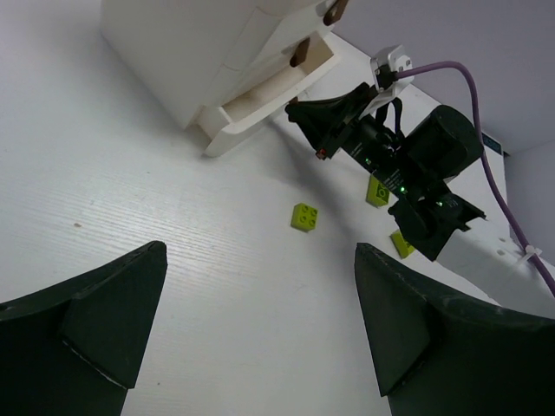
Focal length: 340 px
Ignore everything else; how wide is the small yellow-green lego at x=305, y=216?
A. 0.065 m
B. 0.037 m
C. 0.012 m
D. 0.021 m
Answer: B.
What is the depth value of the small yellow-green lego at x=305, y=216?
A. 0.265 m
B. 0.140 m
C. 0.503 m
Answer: C.
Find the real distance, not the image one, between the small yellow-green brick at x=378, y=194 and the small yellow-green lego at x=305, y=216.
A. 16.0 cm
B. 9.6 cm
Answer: A.
